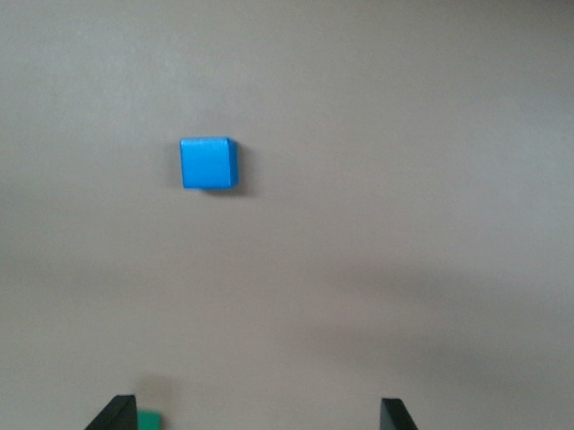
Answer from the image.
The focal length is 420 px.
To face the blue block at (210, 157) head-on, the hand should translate 6.7 centimeters to the left and 13.0 centimeters up.
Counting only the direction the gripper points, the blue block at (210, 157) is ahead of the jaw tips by 26.7 centimeters.
